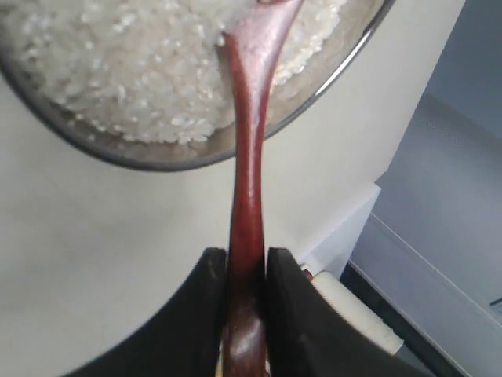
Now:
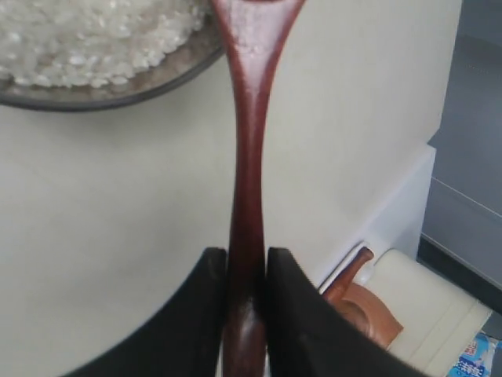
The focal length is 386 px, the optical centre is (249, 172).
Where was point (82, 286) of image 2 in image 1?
[60, 297]
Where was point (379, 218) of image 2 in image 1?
[321, 244]
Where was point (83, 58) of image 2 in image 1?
[183, 125]
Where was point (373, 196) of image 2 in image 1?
[322, 225]
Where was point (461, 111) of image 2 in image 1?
[399, 152]
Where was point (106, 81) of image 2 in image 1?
[190, 142]
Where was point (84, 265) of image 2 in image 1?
[68, 278]
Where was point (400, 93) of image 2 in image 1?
[367, 139]
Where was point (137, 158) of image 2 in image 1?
[147, 181]
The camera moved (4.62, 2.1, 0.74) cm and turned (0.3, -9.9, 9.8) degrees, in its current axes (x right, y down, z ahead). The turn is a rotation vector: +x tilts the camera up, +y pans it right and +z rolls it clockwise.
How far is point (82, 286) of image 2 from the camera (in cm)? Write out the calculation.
In image 1: (60, 297)
Lens distortion: small
Without the rotation = (60, 297) rotated by (-0.3, 9.9, -9.8) degrees = (159, 315)
Parallax in x = 159 - 82 = 77 px
Pixels from centre = 159 - 249 = -90 px
Depth = (focal length * move right - pixels from centre * move ahead) / parallax = (386 * 4.62 - (-90) * 0.74) / 77 = (1783.32 - (-66.6)) / 77 = 1849.92 / 77 = 24.0 cm
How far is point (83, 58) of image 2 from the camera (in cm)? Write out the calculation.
In image 1: (183, 125)
Lens distortion: small
Without the rotation = (183, 125) rotated by (-0.3, 9.9, -9.8) degrees = (243, 134)
Parallax in x = 243 - 83 = 160 px
Pixels from centre = 243 - 249 = -6 px
Depth = (focal length * move right - pixels from centre * move ahead) / parallax = (386 * 4.62 - (-6) * 0.74) / 160 = (1783.32 - (-4.44)) / 160 = 1787.76 / 160 = 11.2 cm
